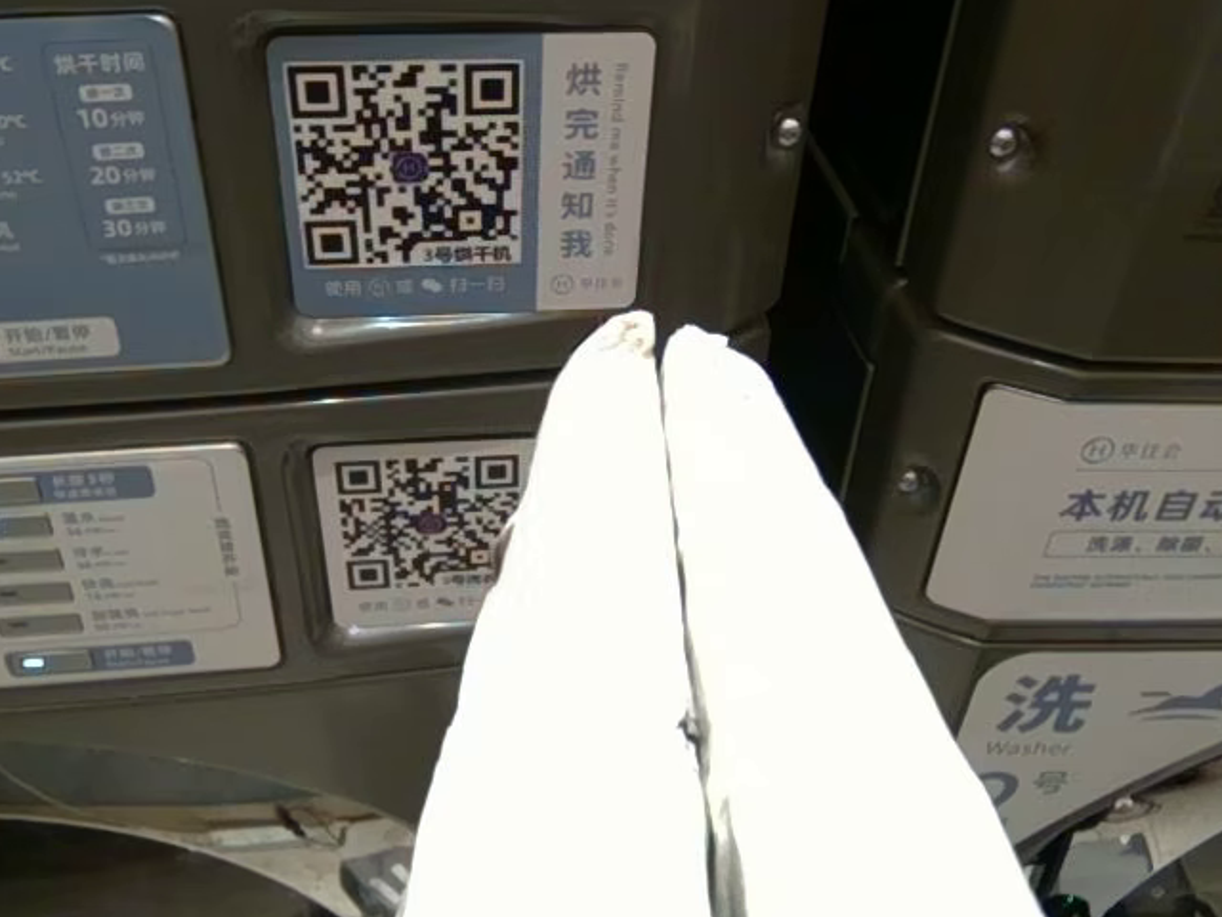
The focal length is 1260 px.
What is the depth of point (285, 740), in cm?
48.6
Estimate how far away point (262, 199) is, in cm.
33.8
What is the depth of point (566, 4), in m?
0.32
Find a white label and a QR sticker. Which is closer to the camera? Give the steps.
White label: pixel (1140, 514), depth: about 44.4 cm
QR sticker: pixel (401, 123), depth: about 33.1 cm
Depths: 33.1 < 44.4
Answer: QR sticker
